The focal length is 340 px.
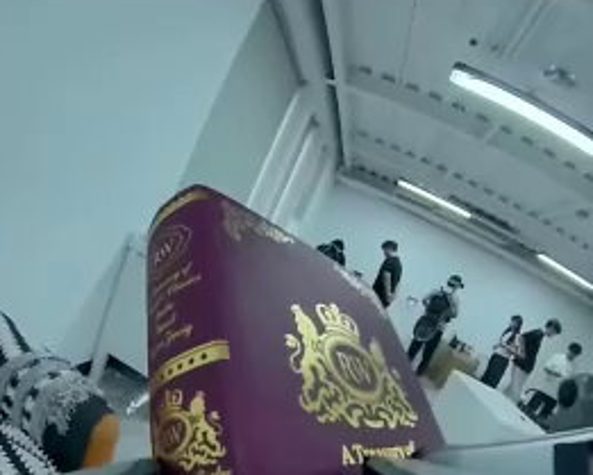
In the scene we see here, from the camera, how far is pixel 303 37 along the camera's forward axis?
254.2 cm

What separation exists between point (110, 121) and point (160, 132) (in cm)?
31.1

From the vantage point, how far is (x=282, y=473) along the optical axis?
88 mm

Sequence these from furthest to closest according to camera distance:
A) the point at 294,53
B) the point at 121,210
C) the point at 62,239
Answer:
the point at 294,53 → the point at 121,210 → the point at 62,239

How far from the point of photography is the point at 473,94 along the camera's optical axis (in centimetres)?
279.0

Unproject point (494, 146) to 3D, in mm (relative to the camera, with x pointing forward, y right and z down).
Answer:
(3041, 1844, -887)

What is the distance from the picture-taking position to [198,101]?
163.6cm

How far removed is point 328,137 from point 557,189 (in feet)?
9.31

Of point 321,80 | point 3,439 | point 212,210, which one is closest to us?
point 212,210

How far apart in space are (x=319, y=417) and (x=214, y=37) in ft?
5.91

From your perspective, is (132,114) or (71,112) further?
(132,114)

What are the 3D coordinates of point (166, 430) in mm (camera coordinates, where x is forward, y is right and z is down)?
(91, -40, 60)

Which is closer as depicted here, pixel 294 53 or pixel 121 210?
pixel 121 210

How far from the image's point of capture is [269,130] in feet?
10.05

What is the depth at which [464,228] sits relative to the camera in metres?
5.28

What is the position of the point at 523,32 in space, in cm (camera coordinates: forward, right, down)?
(186.2, 142.0, -131.2)

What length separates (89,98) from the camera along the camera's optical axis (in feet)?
3.39

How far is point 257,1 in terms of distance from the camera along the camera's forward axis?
5.674 feet

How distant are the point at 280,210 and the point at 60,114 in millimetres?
3420

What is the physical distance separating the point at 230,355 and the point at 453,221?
5.81m

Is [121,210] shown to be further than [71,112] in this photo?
Yes

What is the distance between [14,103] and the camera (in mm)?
773

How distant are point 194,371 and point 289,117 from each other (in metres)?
3.46
